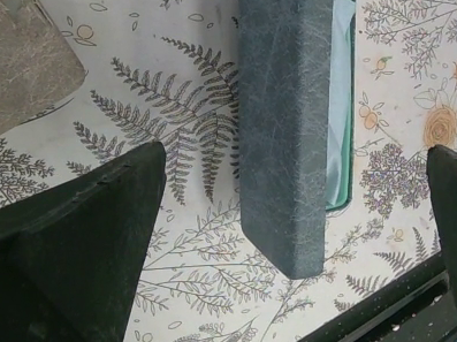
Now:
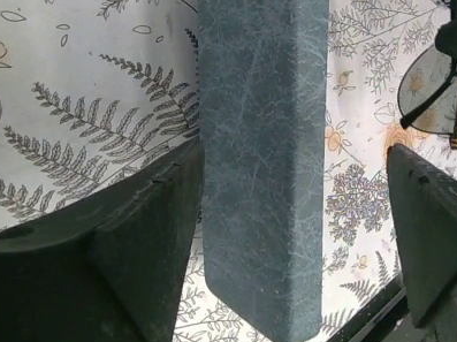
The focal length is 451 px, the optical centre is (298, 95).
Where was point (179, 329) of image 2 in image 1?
[221, 266]
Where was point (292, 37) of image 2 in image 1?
[299, 23]
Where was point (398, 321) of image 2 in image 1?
[436, 298]
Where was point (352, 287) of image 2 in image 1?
[387, 257]
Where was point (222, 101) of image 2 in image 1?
[253, 76]
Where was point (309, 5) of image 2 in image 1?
out of view
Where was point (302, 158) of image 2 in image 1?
[306, 122]
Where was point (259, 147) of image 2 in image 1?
[276, 114]
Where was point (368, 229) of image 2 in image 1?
[405, 206]
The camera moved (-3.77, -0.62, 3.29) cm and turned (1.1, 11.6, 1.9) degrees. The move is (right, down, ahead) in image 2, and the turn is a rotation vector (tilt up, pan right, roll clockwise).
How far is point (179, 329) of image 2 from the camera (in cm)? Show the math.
Match in image 1: (221, 266)
Lens distortion: small
With the camera's turn undone = (221, 266) rotated by (-1.1, -11.6, -1.9) degrees = (128, 290)
Disparity in x = 128 - 179 = -51 px
Pixels from centre = 128 - 298 = -170 px
Depth = (focal length * move right - pixels from centre * move ahead) / disparity = (451 * (-3.77) - (-170) * 3.29) / (-51) = (-1700.27 - (-559.3)) / (-51) = -1140.97 / (-51) = 22.4 cm
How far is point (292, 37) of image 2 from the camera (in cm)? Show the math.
Match in image 1: (299, 23)
Lens distortion: small
With the camera's turn undone = (299, 23) rotated by (-1.1, -11.6, -1.9) degrees = (204, 32)
Disparity in x = 204 - 292 = -88 px
Pixels from centre = 204 - 298 = -94 px
Depth = (focal length * move right - pixels from centre * move ahead) / disparity = (451 * (-3.77) - (-94) * 3.29) / (-88) = (-1700.27 - (-309.26)) / (-88) = -1391.01 / (-88) = 15.8 cm
